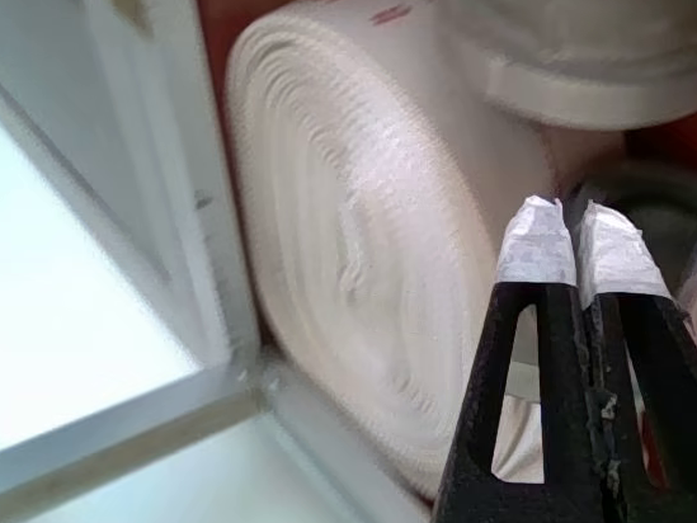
- The spot at [193, 51] — depth in meters?
- I'd estimate 0.378 m.
- From the viewpoint of this shot, is the spot at [239, 342] under 0.25 m away? True or false?
- false
- How far back from the lens is the spot at [173, 331] in meters?
- Approximately 0.639 m.
- The spot at [211, 70] or the spot at [365, 56], which one's closer?
- The nearer one is the spot at [365, 56].
- Tell me the distance between the camera and the spot at [331, 363]. Use meters.
- About 0.501 m from the camera.
- Depth estimate for the spot at [455, 301], please. Use meters.
- Close to 0.357 m.
- How far do you reckon the spot at [365, 56] is from the spot at [239, 342] in meters?
- The distance is about 0.253 m.
